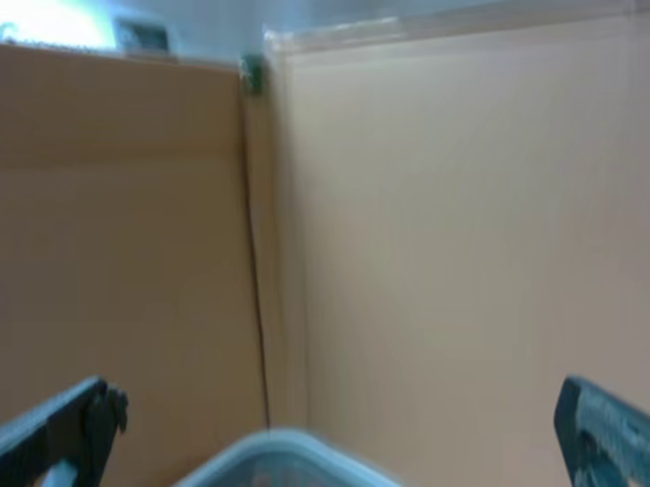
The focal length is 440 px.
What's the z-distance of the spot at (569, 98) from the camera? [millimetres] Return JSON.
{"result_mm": 524}

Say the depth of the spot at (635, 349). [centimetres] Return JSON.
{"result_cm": 54}

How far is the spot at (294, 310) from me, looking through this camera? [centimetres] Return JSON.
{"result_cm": 86}

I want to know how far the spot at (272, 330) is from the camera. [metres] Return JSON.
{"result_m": 0.83}

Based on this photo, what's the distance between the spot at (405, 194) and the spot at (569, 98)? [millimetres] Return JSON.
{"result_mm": 256}

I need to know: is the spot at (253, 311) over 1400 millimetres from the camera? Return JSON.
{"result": false}

